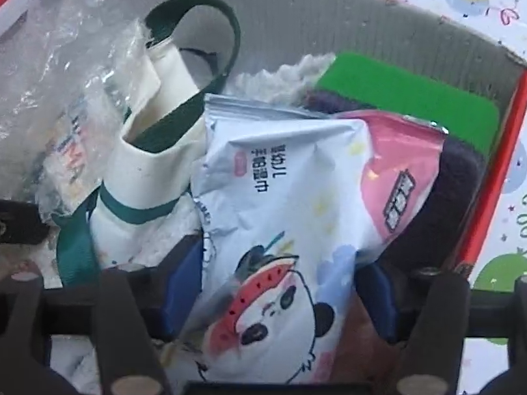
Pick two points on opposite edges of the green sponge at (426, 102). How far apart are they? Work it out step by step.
Real size ≈ 6.4 cm
Edges: (331, 65), (497, 131)
Apparent size = sqrt((497 - 331)^2 + (131 - 65)^2) = 179 px
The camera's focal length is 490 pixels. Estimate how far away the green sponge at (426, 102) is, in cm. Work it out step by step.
Distance = focal length * real size / apparent size = 490 * 6.4 / 179 = 17.5 cm
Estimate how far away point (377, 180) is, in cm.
13.0
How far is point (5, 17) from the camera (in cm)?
23.9
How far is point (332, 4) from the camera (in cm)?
21.2
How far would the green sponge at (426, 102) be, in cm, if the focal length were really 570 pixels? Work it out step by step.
Distance = focal length * real size / apparent size = 570 * 6.4 / 179 = 20.4 cm
